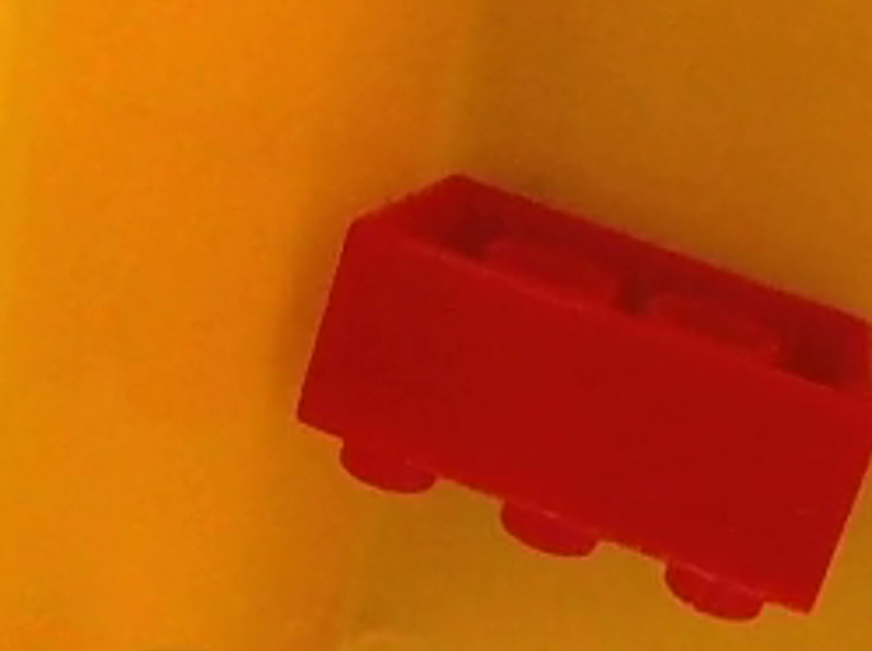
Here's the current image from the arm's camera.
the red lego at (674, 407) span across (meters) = 0.032
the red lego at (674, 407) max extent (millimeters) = 47
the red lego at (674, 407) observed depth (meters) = 0.115
